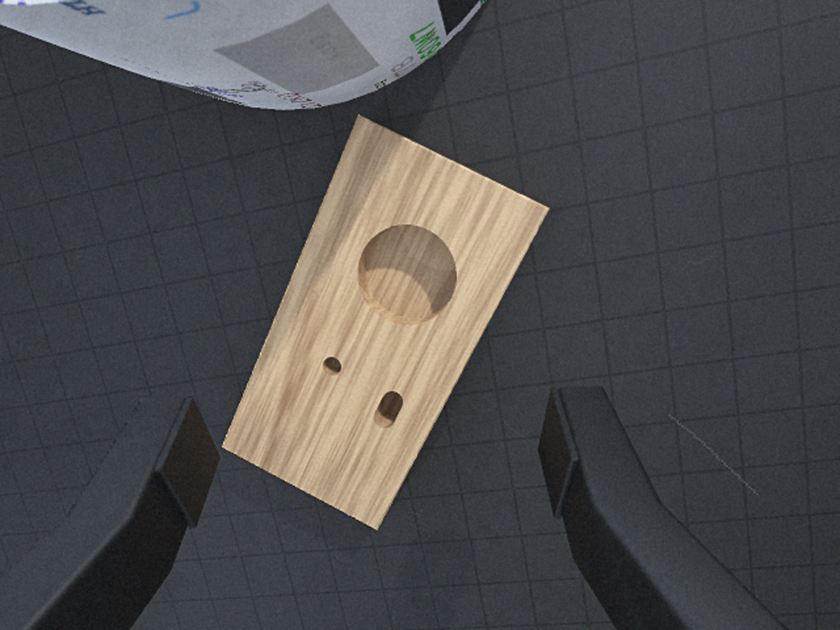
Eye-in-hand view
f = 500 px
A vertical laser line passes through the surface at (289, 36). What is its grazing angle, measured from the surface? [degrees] 1°
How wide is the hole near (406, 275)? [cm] 2.7 cm
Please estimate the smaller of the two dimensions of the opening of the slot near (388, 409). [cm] 0.6 cm
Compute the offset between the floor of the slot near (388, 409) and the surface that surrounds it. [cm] 1.1 cm
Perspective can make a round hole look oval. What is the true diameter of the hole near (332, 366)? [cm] 0.5 cm
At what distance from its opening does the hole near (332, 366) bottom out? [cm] 0.7 cm
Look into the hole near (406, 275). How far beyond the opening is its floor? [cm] 0.9 cm
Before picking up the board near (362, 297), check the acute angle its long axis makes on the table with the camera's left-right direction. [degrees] 64°
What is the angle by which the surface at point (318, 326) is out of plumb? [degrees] 90°
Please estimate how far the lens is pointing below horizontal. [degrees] 76°
